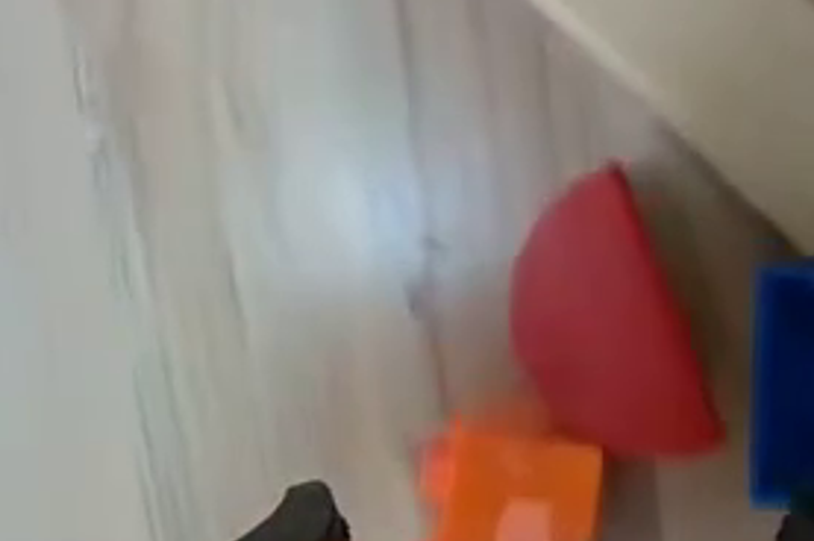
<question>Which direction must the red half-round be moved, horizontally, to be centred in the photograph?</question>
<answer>Left.</answer>
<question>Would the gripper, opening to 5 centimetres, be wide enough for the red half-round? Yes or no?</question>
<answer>Yes.</answer>
